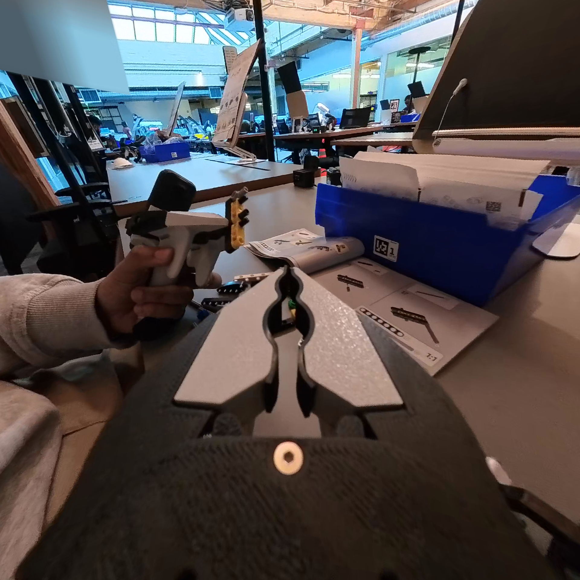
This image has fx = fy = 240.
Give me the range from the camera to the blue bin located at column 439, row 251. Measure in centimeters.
~28.0 cm.
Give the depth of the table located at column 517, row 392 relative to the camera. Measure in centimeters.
~19.0 cm.
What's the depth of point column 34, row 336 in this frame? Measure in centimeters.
~24.3 cm.
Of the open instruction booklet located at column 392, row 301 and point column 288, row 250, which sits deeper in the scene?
Point column 288, row 250.
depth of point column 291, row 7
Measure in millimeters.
~4990 mm.
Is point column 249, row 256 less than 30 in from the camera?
Yes.
